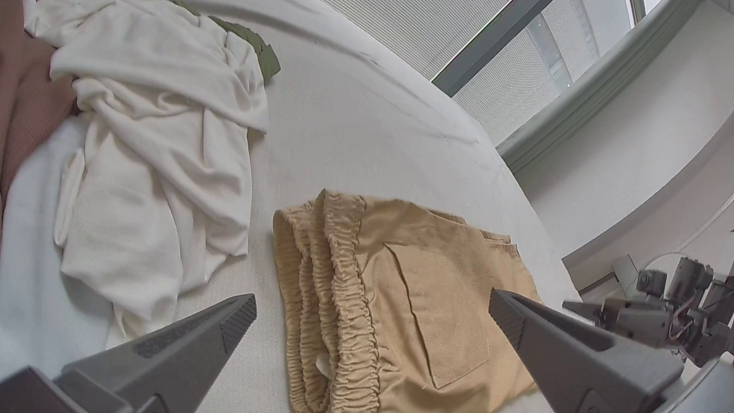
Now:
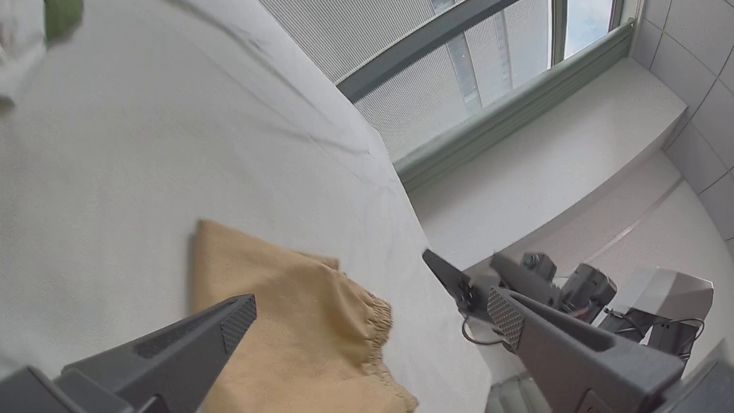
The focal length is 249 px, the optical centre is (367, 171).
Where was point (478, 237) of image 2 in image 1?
[587, 216]
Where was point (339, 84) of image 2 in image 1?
[434, 81]
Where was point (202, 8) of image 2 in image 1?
[331, 40]
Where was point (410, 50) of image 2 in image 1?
[495, 36]
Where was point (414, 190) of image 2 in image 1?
[520, 171]
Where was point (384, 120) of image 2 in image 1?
[480, 109]
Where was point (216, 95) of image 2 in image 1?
[376, 110]
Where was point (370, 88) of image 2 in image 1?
[464, 80]
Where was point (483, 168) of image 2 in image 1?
[584, 143]
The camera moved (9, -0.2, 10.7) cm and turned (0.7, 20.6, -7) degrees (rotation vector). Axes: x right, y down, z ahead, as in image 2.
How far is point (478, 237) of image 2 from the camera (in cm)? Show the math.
Match in image 1: (587, 216)
Lens distortion: too large to triangulate
Depth by eye ≈ 177.9 cm
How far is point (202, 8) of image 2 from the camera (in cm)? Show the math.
Match in image 1: (331, 40)
Lens distortion: too large to triangulate
Depth by eye ≈ 37.5 cm
